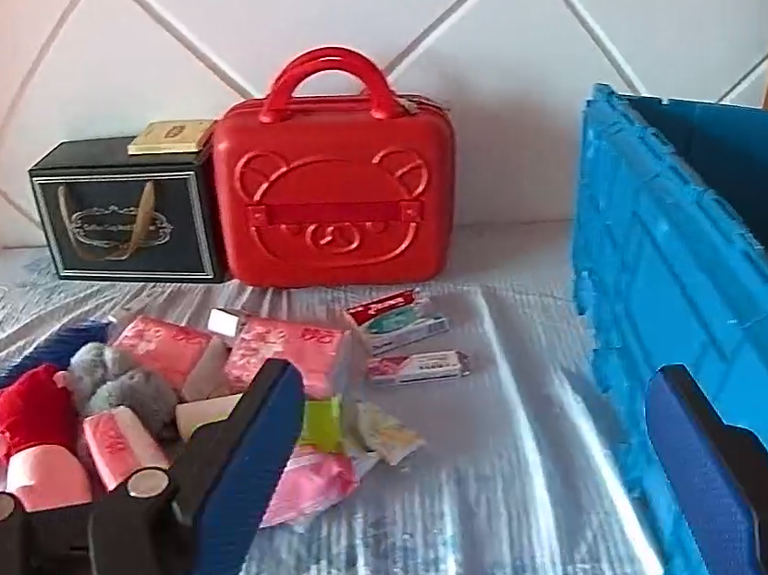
Input: If the goal is to get the grey fluffy toy farther from the photo's vertical midline, should I tap its right or left side?
Output: Right.
Input: For someone looking through this camera's viewfinder, is the grey fluffy toy on their left or right?
Output: Left.
